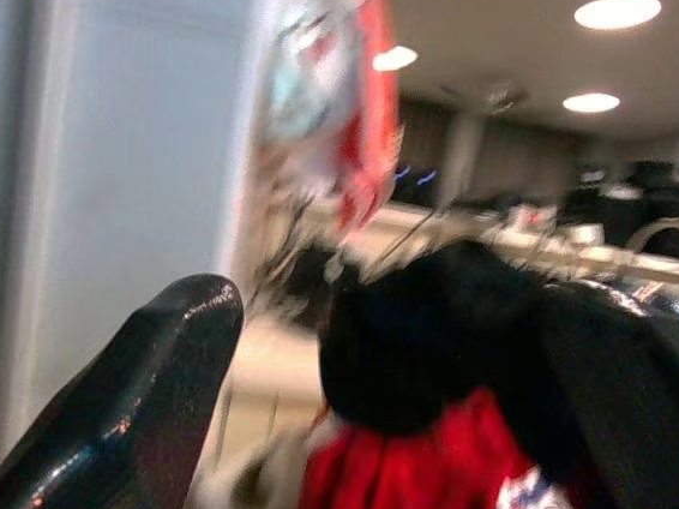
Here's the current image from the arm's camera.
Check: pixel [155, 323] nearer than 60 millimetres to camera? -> no
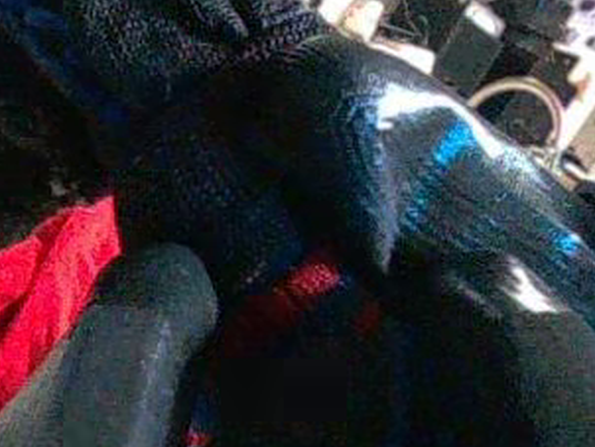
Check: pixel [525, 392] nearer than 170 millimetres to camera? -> yes
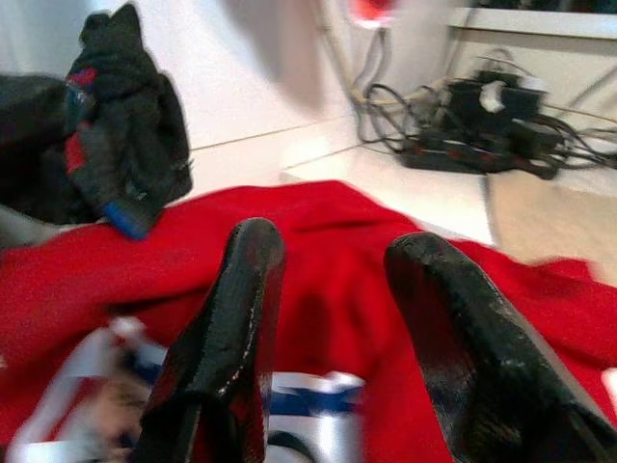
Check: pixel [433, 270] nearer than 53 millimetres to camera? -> no
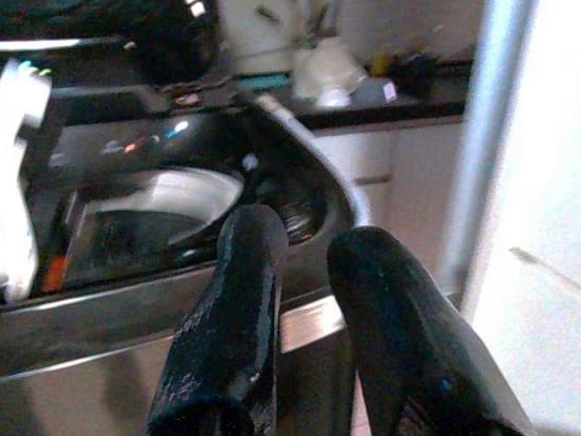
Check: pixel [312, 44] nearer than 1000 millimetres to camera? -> no
